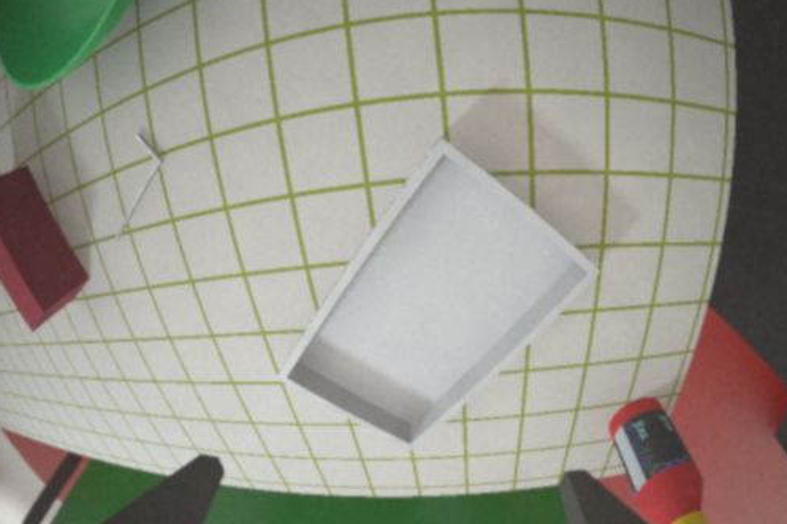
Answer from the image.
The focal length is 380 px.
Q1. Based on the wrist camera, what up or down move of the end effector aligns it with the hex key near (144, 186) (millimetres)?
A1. 80 up

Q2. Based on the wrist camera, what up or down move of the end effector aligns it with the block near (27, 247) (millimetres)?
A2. 57 up

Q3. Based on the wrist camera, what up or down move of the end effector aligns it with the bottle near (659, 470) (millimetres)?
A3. 101 down

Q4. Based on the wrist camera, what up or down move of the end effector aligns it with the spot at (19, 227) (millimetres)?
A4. 74 up

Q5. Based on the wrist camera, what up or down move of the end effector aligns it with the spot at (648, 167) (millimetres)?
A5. 85 up

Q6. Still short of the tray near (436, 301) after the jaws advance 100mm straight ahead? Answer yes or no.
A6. yes

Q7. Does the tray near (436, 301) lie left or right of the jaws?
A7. right

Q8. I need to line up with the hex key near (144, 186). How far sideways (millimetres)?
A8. 169 to the left

